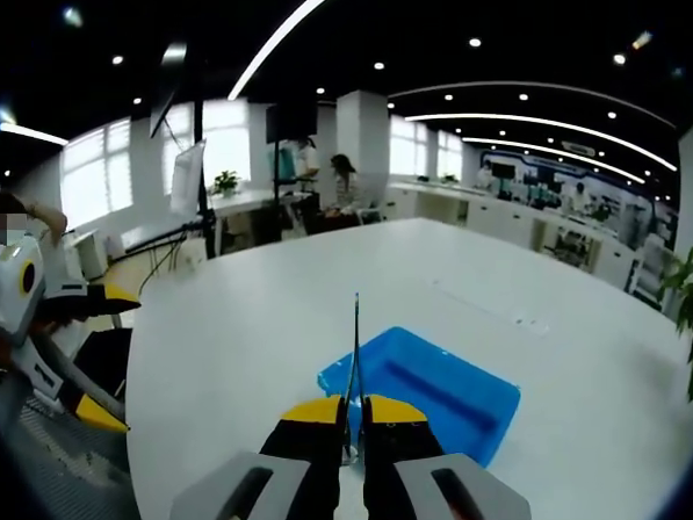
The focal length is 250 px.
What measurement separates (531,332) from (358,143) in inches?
162.99

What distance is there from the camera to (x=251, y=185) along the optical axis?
412.2 centimetres

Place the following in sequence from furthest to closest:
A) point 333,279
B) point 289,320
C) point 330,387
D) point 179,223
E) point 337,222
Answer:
point 337,222, point 179,223, point 333,279, point 289,320, point 330,387

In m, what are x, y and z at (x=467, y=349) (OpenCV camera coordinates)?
(0.170, 0.124, 0.300)

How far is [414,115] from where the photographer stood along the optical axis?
4.77 m

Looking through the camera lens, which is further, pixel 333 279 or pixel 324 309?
pixel 333 279

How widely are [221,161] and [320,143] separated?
1942 mm

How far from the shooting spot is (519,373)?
0.24 meters

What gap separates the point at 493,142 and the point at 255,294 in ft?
20.27

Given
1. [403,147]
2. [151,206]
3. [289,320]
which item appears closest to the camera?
[289,320]

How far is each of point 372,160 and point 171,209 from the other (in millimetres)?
3865

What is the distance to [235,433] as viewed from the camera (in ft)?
0.60

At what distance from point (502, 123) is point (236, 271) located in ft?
19.59

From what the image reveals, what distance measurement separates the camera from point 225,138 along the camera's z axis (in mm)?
3599

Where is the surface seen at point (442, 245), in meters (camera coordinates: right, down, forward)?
(0.307, -0.050, 0.744)

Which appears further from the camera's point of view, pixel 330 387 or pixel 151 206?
pixel 151 206

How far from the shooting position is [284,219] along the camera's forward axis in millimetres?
2327

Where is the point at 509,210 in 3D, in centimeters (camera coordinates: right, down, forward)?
(164.3, -53.5, 207.6)

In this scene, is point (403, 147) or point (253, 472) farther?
point (403, 147)

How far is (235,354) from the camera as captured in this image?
11.63 inches

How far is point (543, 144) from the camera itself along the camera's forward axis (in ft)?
11.73

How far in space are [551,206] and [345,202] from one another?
14.266 feet

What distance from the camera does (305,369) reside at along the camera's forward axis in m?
0.28
